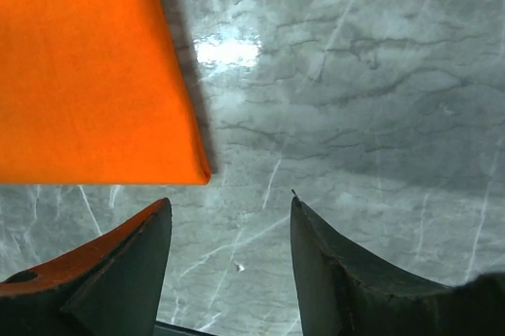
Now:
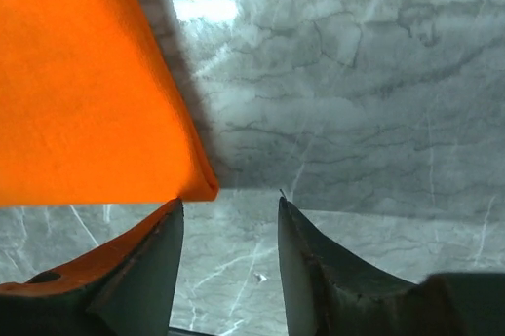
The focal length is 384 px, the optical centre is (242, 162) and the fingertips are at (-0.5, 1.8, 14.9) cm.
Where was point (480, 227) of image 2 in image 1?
[418, 222]
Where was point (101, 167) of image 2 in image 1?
[117, 151]
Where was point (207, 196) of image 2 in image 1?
[201, 183]
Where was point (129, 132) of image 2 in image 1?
[144, 122]
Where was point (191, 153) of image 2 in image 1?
[191, 143]
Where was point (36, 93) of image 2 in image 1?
[75, 83]
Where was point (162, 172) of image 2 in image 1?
[166, 158]
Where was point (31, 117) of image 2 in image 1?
[67, 103]
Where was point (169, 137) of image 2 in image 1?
[175, 128]
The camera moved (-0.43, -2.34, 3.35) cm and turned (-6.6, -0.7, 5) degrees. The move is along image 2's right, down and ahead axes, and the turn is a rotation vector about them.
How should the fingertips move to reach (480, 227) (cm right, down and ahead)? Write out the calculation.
Same point in image 1: (418, 222)
Lens distortion: small
With the camera's turn undone = (418, 222) rotated by (6.6, 0.7, -5) degrees = (425, 162)
Disparity in y = 162 − 227 = -65 px
Pixels from centre = 162 − 162 = 0 px
Depth = (focal length × move down − pixels from centre × move ahead) / disparity = (384 × (-2.34) − 0 × 3.35) / (-65) = (-898.56 − 0) / (-65) = -898.56 / (-65) = 13.8 cm
Right of the camera = (x − centre x) × depth / focal length = (480 − 242) × 13.8 / 384 = 8.6 cm
Down from the camera = (y − centre y) × depth / focal length = (227 − 162) × 13.8 / 384 = 2.3 cm
Offset = (right, down, depth) − fingertips = (8.6, 2.3, 13.8) − (-0.5, 1.8, 14.9) = (9.1, 0.5, -1.1) cm
Between the fingers? no
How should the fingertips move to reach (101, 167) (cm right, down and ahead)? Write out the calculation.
Same point in image 1: (117, 151)
Lens distortion: small
With the camera's turn undone = (117, 151) rotated by (6.6, 0.7, -5) degrees = (119, 117)
Disparity in y = 117 − 167 = -50 px
Pixels from centre = 117 − 162 = -45 px
Depth = (focal length × move down − pixels from centre × move ahead) / disparity = (384 × (-2.34) − (-45) × 3.35) / (-50) = (-898.56 − (-150.75)) / (-50) = -747.81 / (-50) = 15.0 cm
Right of the camera = (x − centre x) × depth / focal length = (101 − 242) × 15.0 / 384 = -5.5 cm
Down from the camera = (y − centre y) × depth / focal length = (167 − 162) × 15.0 / 384 = 0.2 cm
Offset = (right, down, depth) − fingertips = (-5.5, 0.2, 15.0) − (-0.5, 1.8, 14.9) = (-5.0, -1.6, 0.1) cm
Between the fingers? no
